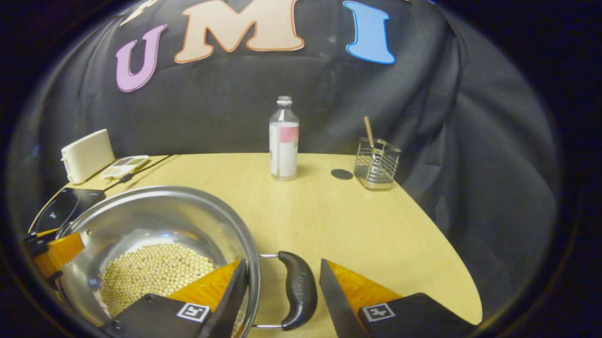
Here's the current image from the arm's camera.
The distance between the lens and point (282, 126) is 0.359 m.
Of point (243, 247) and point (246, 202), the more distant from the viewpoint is point (246, 202).
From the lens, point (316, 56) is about 0.421 m away.
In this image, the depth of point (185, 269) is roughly 0.152 m.
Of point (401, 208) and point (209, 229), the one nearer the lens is point (209, 229).
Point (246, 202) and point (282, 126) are 0.183 m apart.
